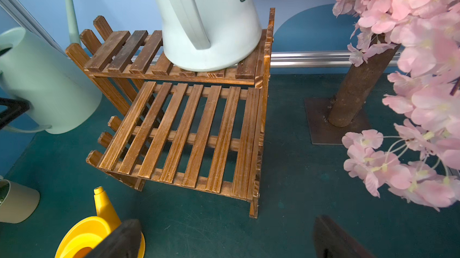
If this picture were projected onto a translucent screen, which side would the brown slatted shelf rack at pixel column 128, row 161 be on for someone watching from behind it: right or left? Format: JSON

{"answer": "right"}

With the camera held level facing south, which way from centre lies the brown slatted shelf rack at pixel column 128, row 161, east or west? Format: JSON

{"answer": "east"}

